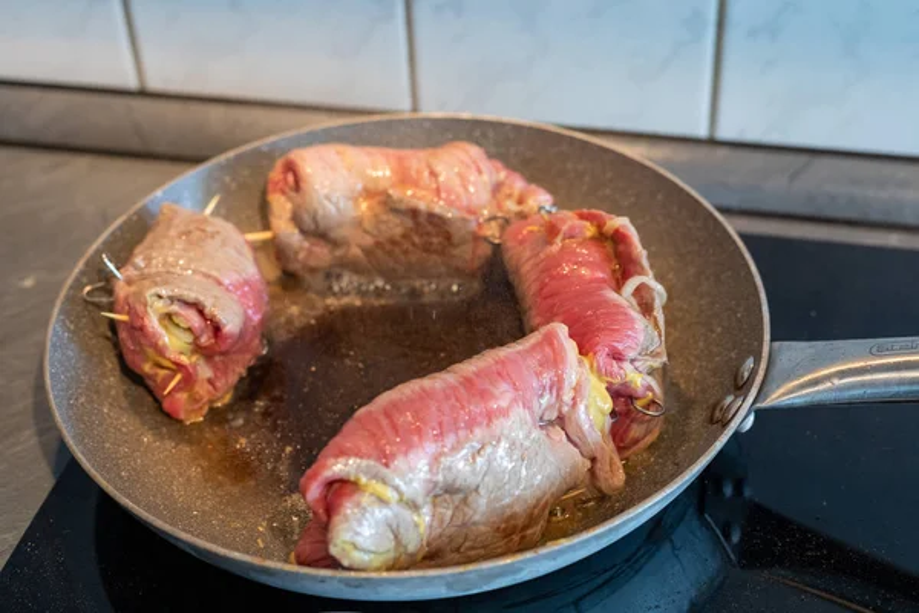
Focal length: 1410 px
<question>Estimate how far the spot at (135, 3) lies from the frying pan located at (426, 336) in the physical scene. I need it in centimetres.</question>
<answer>22.7 cm.</answer>
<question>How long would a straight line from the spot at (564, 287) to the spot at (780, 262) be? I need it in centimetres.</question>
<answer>14.3 cm.</answer>
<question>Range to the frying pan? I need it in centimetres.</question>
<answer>58.7 cm.</answer>
